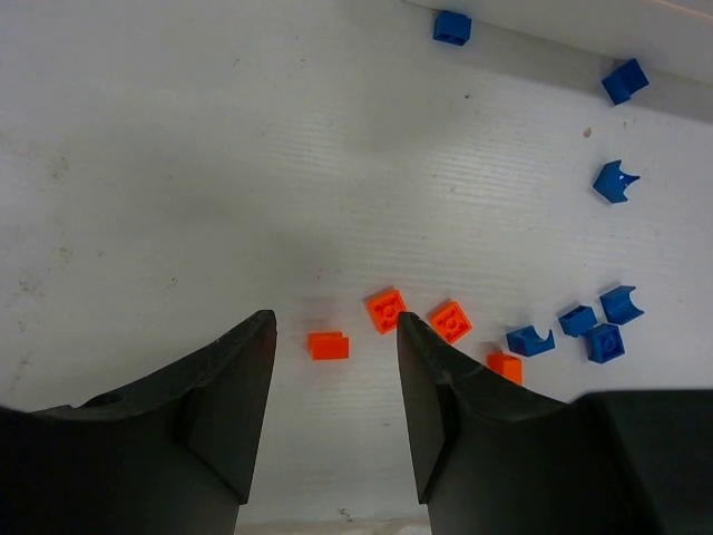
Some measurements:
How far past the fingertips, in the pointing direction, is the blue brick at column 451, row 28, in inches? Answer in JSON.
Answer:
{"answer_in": 5}
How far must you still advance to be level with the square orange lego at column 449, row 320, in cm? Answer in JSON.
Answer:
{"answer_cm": 3}
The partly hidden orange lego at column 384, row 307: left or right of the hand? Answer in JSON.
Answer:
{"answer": "right"}
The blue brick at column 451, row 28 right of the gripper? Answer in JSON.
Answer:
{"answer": true}
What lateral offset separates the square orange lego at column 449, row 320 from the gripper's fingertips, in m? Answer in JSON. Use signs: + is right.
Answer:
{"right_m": 0.05}
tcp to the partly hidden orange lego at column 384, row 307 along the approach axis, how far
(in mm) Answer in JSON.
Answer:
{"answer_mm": 34}
